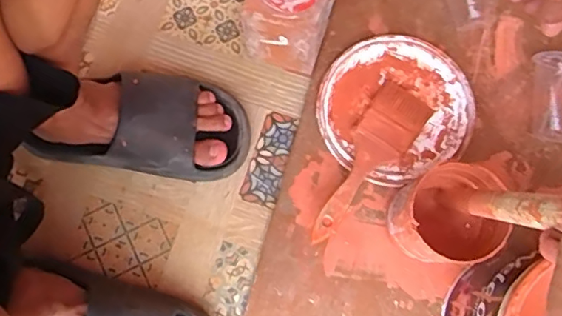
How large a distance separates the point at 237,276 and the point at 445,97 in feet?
1.04

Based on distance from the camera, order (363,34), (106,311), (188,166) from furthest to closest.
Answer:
(363,34) → (188,166) → (106,311)

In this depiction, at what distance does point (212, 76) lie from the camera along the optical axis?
25.51 inches

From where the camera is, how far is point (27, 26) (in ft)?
1.13

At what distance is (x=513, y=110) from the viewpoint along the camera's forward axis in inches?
24.41

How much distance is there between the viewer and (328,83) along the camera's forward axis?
0.62 metres

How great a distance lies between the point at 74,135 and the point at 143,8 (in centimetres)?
20.5

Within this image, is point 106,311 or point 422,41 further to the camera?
point 422,41

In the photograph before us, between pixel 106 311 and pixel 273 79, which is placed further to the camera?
pixel 273 79

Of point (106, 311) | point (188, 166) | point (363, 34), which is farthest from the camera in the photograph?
point (363, 34)

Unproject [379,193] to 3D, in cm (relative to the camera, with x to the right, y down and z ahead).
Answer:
(11.3, 4.0, 60.3)

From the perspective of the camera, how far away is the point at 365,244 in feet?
1.95

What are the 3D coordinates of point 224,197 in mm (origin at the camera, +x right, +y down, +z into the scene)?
(-66, 46, 615)

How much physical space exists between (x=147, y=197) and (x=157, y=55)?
17.5 centimetres

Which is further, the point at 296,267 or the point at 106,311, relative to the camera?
the point at 296,267

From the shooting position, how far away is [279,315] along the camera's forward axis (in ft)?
1.90

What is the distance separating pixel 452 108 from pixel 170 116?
0.32 m

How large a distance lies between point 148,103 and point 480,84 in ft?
1.26

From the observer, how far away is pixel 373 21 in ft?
2.10

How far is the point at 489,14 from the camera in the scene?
624 millimetres

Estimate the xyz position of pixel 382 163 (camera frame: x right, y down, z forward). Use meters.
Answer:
(0.113, 0.006, 0.588)

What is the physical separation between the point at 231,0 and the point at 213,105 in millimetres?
156

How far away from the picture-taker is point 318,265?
591 mm
